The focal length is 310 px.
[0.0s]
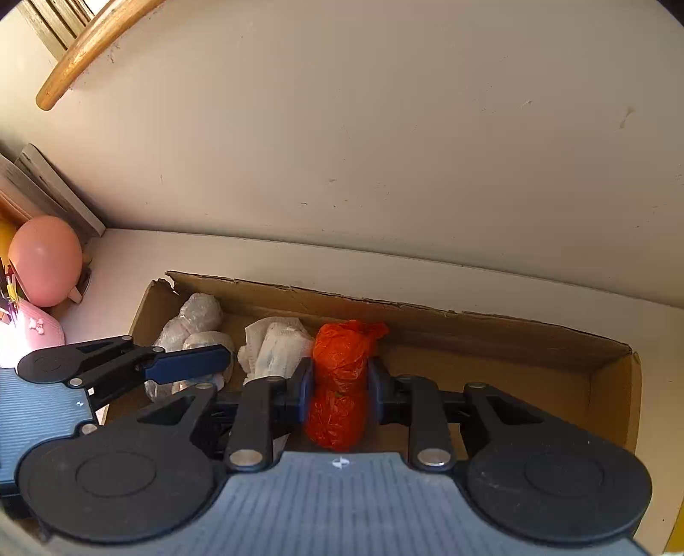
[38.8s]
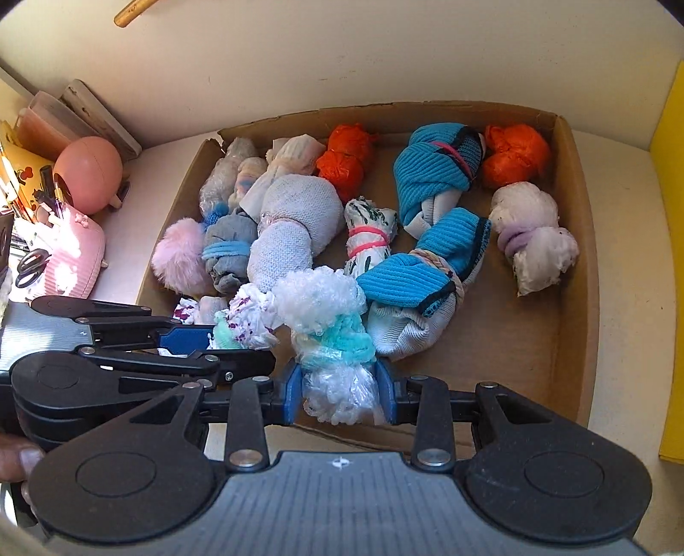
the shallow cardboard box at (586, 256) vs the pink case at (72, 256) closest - the shallow cardboard box
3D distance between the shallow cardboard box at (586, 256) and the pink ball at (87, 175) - 548 mm
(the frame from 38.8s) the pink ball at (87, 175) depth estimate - 327 mm
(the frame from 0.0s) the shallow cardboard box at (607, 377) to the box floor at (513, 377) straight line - 60 mm
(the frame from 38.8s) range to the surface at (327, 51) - 223 mm
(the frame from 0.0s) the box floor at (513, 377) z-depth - 158 mm
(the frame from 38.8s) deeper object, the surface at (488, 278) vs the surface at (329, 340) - the surface at (488, 278)
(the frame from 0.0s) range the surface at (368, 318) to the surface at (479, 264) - 79 mm
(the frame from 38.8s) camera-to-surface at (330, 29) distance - 199 mm
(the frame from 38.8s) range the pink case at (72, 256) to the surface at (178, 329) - 285 mm
